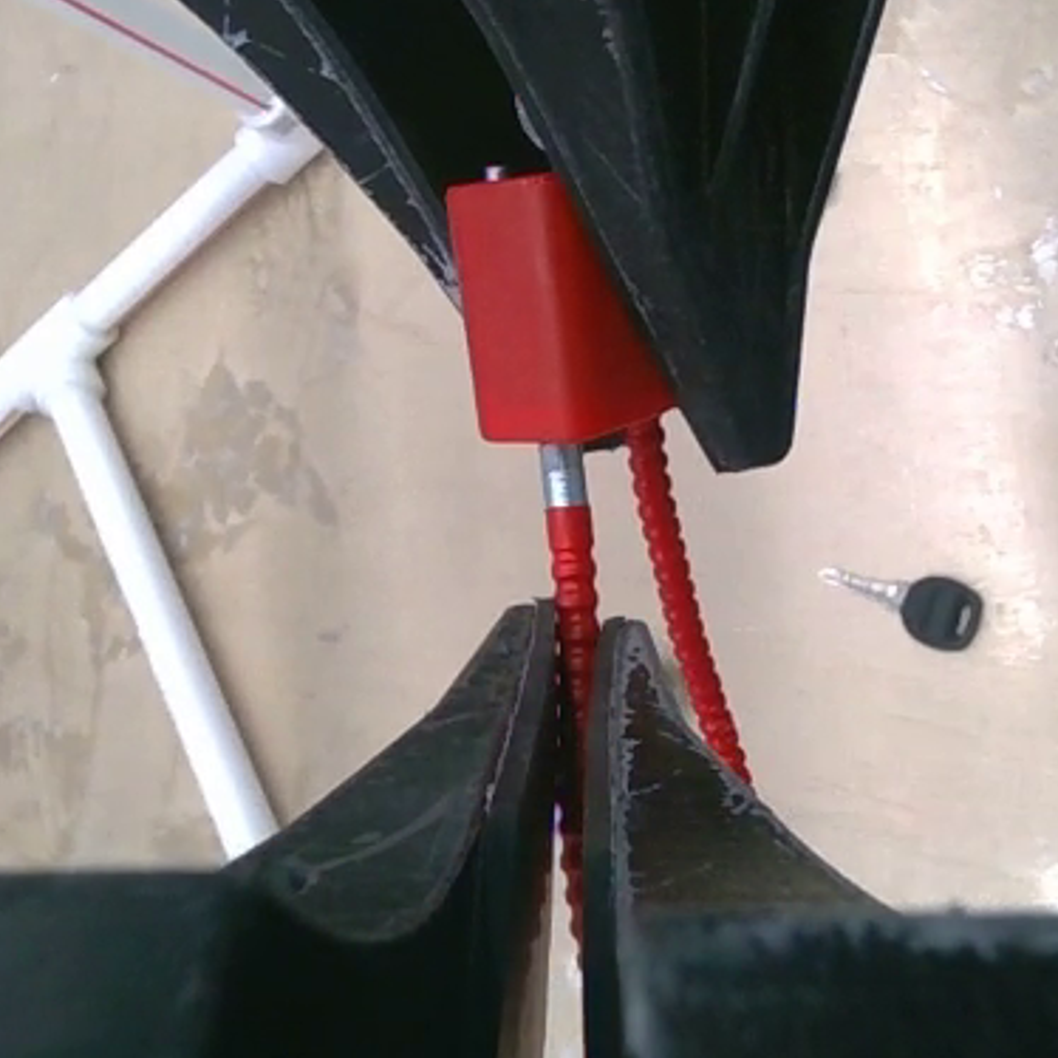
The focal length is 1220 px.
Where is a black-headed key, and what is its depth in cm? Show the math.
Position in the image: (940, 609)
Endpoints: (821, 572), (977, 624)
Size in the image = sqrt((977 - 821)^2 + (624 - 572)^2) = 164 px
Physical size ≈ 6.2 cm
Depth = focal length * physical size / size in the image = 1220 * 6.2 / 164 = 46.1 cm
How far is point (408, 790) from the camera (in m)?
0.089
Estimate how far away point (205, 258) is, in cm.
63.7
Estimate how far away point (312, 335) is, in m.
0.601
